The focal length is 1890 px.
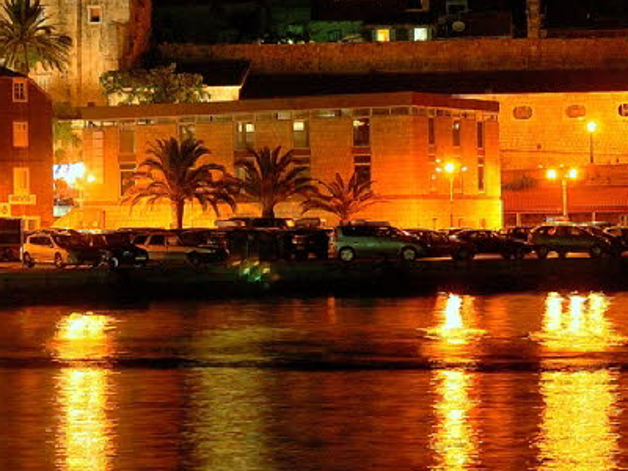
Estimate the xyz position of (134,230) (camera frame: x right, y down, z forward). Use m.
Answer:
(-7.12, -0.21, 74.68)

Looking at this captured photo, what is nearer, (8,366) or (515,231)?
(8,366)

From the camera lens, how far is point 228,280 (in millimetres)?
63672

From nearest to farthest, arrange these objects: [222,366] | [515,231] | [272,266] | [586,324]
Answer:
[222,366] → [586,324] → [272,266] → [515,231]

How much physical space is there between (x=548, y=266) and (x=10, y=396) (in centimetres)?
3799

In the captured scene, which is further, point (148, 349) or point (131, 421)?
point (148, 349)

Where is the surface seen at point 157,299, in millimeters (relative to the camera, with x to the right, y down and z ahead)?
(-5118, 2094, 61831)

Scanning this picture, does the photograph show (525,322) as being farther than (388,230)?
No

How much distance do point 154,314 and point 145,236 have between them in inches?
734

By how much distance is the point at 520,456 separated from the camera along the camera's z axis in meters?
24.9

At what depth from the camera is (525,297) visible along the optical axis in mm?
61845

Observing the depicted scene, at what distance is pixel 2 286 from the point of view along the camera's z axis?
59709 millimetres

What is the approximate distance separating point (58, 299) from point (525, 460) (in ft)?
122

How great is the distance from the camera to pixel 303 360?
129ft

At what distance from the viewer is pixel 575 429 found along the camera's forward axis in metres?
27.7

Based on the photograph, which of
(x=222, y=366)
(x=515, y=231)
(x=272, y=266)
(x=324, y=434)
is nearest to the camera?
(x=324, y=434)

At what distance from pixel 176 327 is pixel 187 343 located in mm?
5345

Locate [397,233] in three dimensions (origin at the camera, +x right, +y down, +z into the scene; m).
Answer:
(3.15, -0.09, 71.99)

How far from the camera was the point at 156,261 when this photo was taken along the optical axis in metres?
69.5

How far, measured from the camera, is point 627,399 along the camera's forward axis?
104ft

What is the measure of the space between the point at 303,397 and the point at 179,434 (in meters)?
5.34

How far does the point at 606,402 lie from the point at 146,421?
7662 millimetres

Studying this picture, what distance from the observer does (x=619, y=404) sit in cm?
3098
